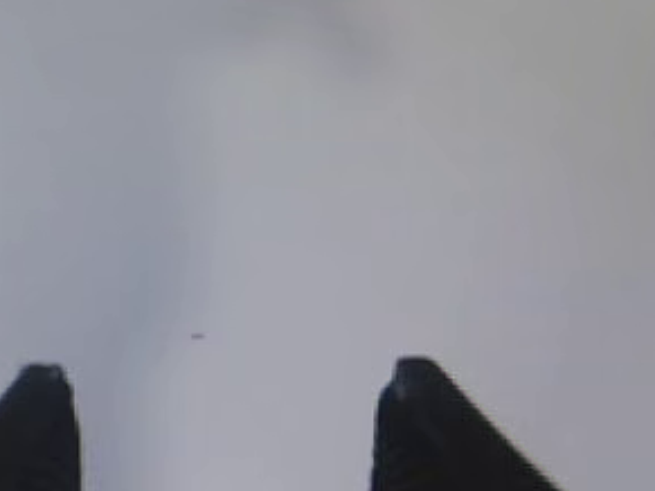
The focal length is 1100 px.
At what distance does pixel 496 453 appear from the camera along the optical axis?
0.10 metres

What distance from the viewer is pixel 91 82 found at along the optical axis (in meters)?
0.36

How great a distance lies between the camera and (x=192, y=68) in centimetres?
36.9

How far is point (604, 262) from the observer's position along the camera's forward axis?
1.267ft

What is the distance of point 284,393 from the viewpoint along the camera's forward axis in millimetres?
371

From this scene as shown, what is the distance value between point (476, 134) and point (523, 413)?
9.5 cm

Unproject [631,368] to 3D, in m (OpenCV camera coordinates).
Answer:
(0.101, 0.041, 0.387)

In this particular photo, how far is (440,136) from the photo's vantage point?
38.0 centimetres

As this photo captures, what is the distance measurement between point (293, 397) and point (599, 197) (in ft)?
0.41

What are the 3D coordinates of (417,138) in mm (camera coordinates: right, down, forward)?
(31, -37, 379)

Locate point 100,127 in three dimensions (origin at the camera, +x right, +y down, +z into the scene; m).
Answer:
(-0.076, -0.040, 0.365)

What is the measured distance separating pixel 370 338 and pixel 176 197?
3.16 inches

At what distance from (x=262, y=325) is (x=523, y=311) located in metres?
0.09

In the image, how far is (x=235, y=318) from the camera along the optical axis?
0.37m

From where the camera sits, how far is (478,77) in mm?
382

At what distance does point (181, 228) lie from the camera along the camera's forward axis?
36.8cm

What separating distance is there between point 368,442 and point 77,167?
13.3cm

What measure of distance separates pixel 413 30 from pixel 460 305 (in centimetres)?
9.5
